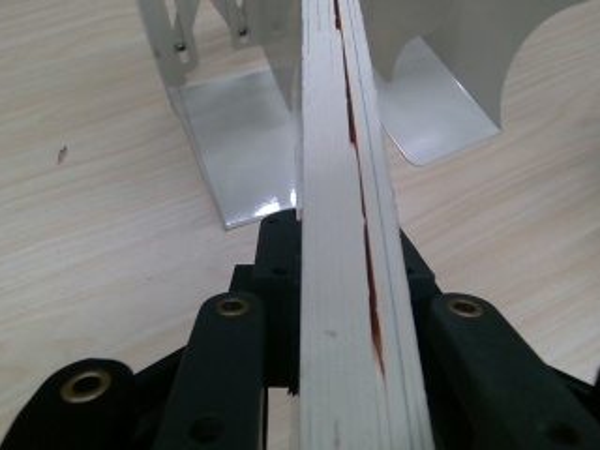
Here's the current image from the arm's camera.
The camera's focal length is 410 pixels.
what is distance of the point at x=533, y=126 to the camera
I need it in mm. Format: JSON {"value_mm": 333}
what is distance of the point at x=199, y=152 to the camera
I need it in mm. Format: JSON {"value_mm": 307}
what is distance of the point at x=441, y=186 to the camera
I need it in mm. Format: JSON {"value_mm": 305}
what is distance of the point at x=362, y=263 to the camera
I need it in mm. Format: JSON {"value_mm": 77}
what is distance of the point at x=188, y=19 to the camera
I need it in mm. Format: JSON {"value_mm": 287}
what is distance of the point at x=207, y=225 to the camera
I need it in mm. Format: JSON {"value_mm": 282}
